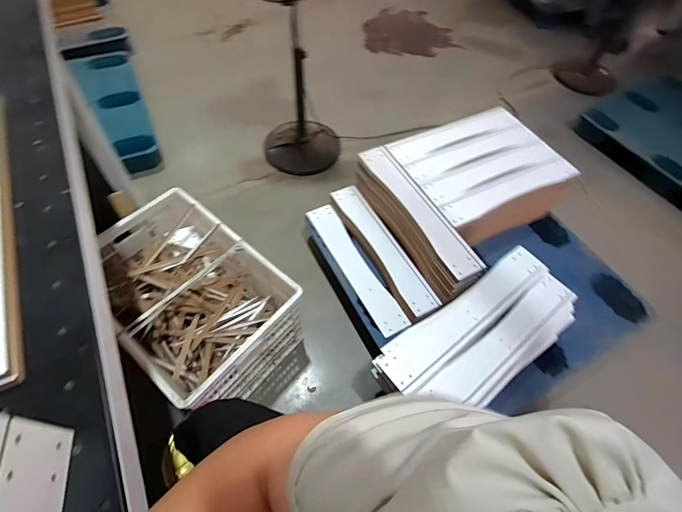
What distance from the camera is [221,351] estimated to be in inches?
51.67

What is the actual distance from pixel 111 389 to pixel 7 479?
15.4cm

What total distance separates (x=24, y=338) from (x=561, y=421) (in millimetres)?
636

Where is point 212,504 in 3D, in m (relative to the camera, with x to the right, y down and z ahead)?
(-0.100, 0.193, 0.284)

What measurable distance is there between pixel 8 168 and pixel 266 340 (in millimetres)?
775

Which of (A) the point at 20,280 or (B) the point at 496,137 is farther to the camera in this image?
(B) the point at 496,137

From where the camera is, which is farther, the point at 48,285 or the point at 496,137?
the point at 496,137

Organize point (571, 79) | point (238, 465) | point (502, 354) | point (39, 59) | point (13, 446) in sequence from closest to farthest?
point (238, 465), point (13, 446), point (39, 59), point (502, 354), point (571, 79)

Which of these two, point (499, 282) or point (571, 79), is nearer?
point (499, 282)

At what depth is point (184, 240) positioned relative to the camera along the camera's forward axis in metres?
1.439

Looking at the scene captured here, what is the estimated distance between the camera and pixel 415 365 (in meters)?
1.049

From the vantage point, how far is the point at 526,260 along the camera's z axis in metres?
1.266

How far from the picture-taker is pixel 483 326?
1.127 metres

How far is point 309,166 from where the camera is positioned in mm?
1958

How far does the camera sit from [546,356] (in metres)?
1.386

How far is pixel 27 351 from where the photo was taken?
497mm

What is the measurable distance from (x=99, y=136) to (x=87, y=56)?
51.20 inches

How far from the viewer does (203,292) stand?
1309 mm

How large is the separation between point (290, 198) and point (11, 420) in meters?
1.522

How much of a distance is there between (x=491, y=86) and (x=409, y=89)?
57.0 centimetres

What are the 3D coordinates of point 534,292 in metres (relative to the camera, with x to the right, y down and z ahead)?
(0.637, 0.119, 1.197)

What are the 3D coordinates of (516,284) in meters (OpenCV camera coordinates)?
(0.575, 0.093, 1.192)

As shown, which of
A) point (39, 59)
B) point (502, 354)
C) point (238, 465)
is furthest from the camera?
point (502, 354)
